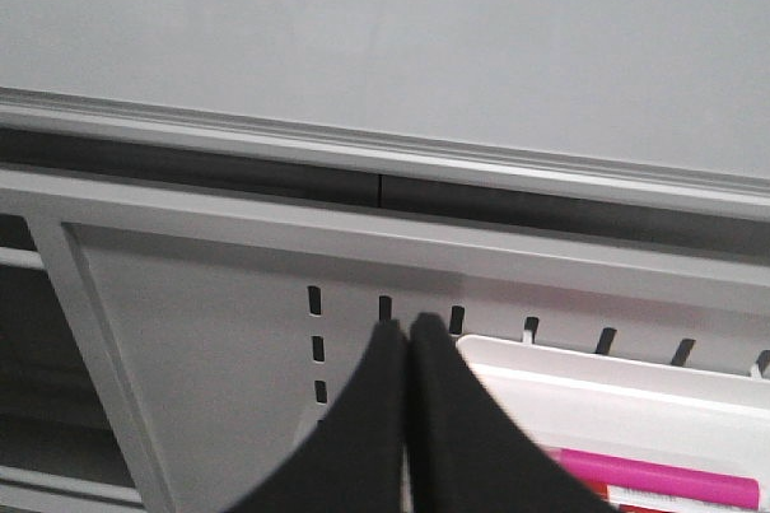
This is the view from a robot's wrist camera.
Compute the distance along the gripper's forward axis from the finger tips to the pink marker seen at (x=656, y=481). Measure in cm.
Around 11.9 centimetres to go.
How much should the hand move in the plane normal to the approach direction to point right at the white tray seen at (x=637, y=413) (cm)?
The sideways and vertical offset from the gripper's axis to the white tray seen at (x=637, y=413) is 11.2 centimetres to the right and 13.8 centimetres down.
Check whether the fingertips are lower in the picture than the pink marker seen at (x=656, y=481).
No.
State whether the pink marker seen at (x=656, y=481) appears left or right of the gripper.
Right!
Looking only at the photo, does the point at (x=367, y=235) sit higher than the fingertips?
Yes.
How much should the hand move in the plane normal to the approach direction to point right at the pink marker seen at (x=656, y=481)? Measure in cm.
The sideways and vertical offset from the gripper's axis to the pink marker seen at (x=656, y=481) is 11.1 centimetres to the right and 15.0 centimetres down.
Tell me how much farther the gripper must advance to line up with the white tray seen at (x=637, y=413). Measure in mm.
About 151 millimetres along the axis.
